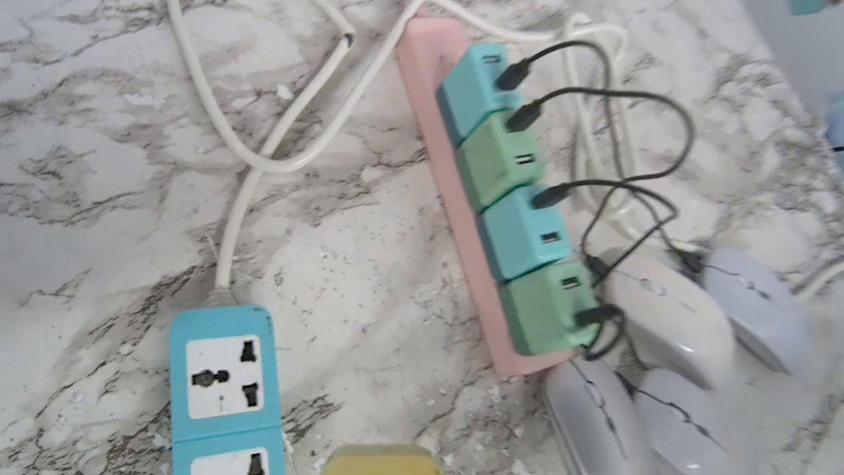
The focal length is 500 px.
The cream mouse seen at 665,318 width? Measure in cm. Approx. 6.3 cm
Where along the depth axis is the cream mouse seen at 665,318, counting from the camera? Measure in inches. Approx. 13.3 in
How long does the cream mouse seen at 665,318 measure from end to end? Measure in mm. Approx. 103 mm
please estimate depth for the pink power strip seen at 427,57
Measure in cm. Approx. 33.1 cm
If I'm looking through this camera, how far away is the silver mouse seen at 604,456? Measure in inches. Approx. 11.7 in
